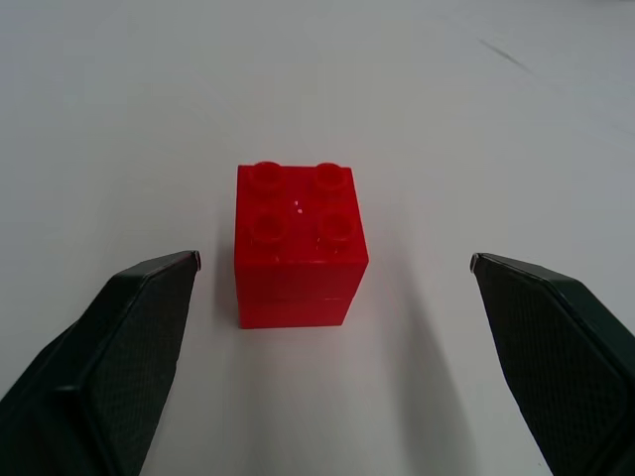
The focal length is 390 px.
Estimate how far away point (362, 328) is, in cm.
12.1
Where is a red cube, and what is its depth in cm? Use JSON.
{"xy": [301, 255], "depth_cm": 9.2}
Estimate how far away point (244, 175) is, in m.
0.10
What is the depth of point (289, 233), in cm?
9.5
